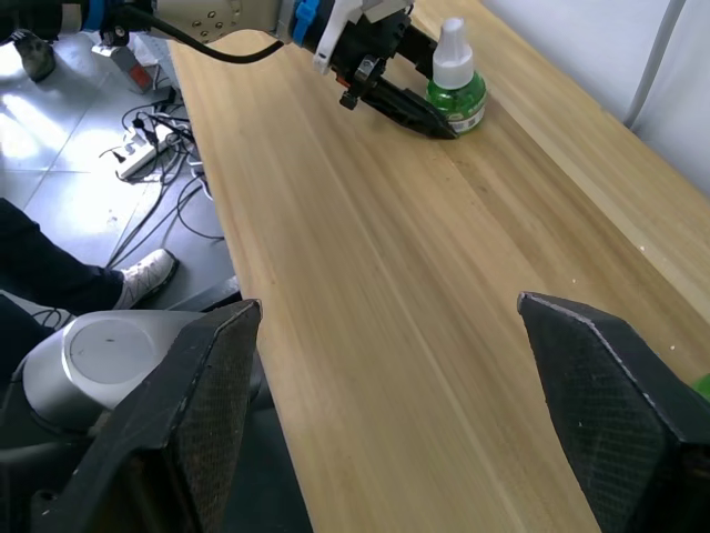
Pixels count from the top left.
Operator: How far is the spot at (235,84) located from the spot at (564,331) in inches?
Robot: 14.8
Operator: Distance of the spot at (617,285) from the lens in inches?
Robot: 9.0
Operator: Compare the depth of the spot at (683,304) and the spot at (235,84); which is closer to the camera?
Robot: spot at (683,304)
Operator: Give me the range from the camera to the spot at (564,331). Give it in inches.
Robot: 3.3
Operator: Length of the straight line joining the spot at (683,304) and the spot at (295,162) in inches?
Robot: 10.0
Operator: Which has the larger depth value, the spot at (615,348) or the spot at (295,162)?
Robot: spot at (295,162)
